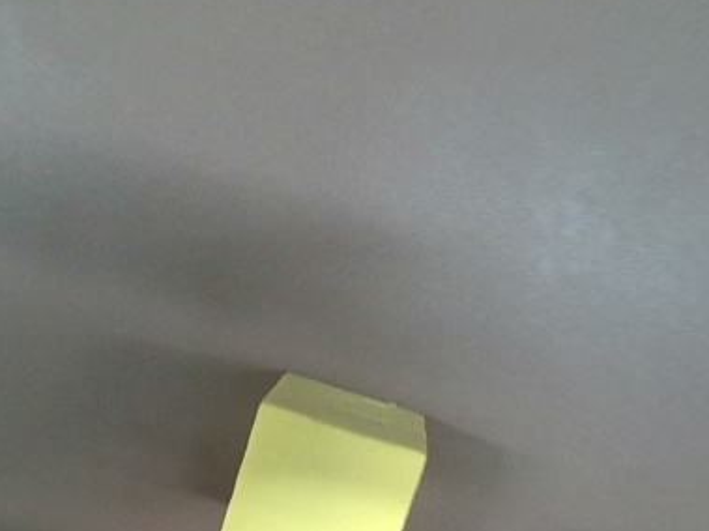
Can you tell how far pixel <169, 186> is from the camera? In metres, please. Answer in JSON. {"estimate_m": 0.305}
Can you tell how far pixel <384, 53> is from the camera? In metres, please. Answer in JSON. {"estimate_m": 0.296}
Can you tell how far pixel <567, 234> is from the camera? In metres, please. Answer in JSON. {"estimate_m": 0.293}
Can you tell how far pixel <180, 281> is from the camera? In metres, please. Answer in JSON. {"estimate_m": 0.307}
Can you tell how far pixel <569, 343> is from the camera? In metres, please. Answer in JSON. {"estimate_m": 0.295}
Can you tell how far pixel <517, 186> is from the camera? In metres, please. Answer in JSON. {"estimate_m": 0.294}
